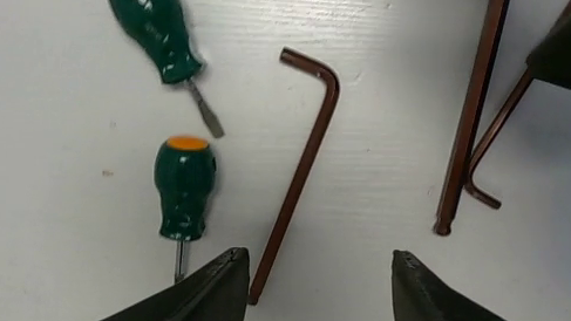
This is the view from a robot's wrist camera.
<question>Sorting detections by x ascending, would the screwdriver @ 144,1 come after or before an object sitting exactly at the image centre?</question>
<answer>before</answer>
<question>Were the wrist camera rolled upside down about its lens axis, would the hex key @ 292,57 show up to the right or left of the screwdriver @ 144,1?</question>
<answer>left</answer>
